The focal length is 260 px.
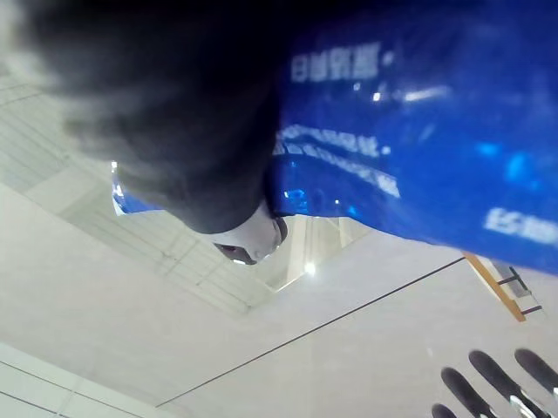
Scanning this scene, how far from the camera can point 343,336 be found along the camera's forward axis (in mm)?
756

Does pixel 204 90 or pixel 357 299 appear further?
pixel 357 299

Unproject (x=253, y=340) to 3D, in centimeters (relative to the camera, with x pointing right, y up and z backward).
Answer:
(-5.7, -38.3, -82.8)

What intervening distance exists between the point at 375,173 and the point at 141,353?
1.13 m

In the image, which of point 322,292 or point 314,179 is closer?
point 314,179

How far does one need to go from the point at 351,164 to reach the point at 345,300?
0.68m

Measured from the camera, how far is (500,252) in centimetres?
5.5

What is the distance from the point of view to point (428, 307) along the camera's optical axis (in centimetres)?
66.3

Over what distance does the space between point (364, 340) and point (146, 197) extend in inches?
32.24

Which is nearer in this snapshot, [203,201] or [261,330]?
[203,201]

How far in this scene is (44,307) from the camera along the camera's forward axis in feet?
2.89

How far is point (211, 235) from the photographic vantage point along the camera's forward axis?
0.09 metres

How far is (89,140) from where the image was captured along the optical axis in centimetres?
5.8

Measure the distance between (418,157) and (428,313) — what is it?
0.76 metres

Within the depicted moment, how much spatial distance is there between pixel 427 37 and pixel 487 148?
2.3cm

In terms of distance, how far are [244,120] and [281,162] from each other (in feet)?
0.07

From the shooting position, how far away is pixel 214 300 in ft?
2.52

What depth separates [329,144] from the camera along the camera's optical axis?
0.07 meters

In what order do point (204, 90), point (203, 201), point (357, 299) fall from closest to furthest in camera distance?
point (204, 90), point (203, 201), point (357, 299)

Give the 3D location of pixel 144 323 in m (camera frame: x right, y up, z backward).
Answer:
(-0.411, -0.342, -0.855)

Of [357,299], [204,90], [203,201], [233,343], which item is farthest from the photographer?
[233,343]

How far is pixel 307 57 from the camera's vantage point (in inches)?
2.53

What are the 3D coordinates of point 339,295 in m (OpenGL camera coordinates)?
(0.177, -0.201, -0.683)
